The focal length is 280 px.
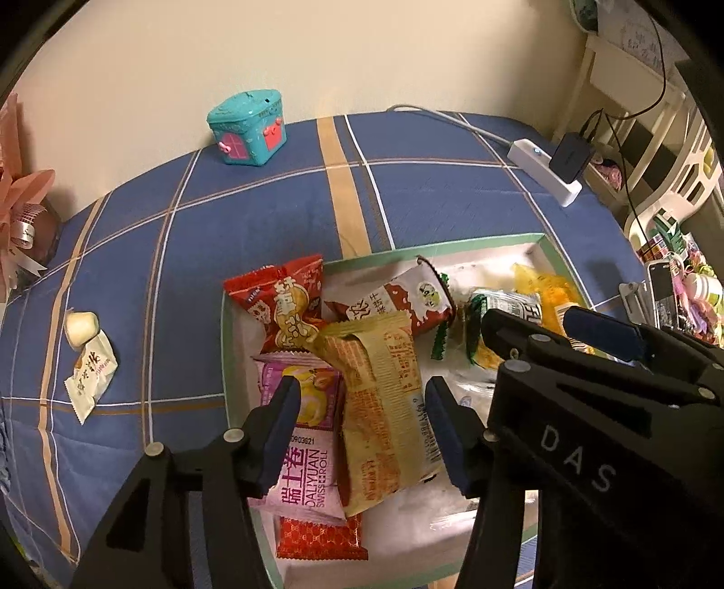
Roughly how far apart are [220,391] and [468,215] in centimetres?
28.2

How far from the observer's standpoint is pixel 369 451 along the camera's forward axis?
11.5 centimetres

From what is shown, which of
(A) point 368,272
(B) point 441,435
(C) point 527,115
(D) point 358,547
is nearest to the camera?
(B) point 441,435

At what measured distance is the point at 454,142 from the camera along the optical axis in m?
0.327

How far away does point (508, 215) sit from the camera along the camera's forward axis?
10.48 inches

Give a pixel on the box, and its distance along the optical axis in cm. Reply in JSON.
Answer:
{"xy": [224, 362], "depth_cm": 16.8}

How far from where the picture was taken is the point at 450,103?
1.207ft

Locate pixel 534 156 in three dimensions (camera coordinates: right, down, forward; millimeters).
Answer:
(242, -215, 288)

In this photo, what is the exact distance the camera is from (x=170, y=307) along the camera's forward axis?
217 mm

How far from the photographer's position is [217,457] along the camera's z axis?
0.207ft

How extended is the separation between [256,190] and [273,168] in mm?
44

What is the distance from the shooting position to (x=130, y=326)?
0.686ft

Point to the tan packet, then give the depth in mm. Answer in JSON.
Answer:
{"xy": [388, 407], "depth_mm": 116}

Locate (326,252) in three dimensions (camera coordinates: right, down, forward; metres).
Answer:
(-0.030, -0.051, 0.240)

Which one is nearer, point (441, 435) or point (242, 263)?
point (441, 435)

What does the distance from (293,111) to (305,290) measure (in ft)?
1.132

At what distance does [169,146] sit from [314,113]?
0.808 ft

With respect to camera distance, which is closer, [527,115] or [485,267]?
[485,267]

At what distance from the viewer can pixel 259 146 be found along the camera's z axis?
0.916 feet
